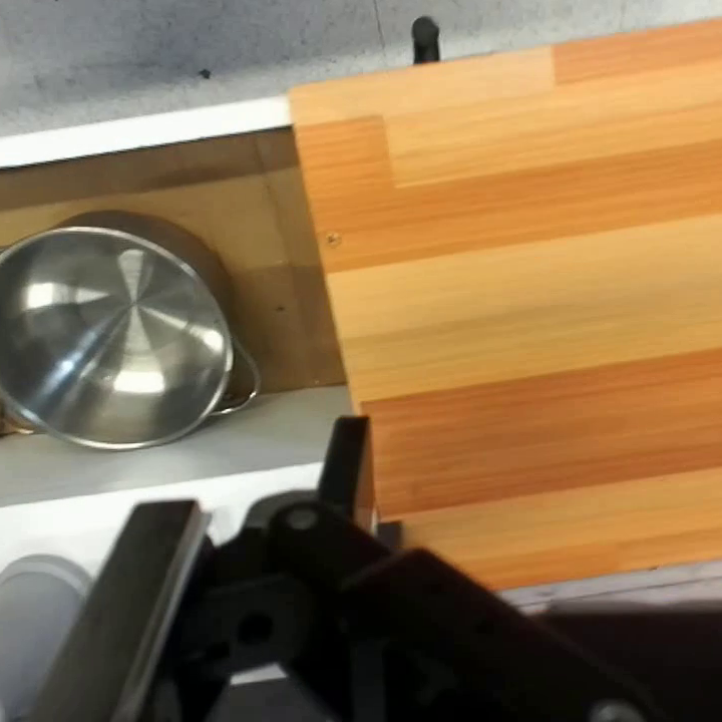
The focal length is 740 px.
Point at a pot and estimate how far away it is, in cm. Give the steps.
Pixel: (108, 349)
Edge pixels: (64, 222), (140, 446)
Span in the image = √((140 - 64)² + (446 - 222)²) = 237 px
True span ≈ 11.8 cm
Depth = focal length · true span / span in the image = 740 · 11.8 / 237 = 36.8 cm
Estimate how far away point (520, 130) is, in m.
0.30
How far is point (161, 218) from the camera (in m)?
0.39
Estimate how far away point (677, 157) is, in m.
0.30
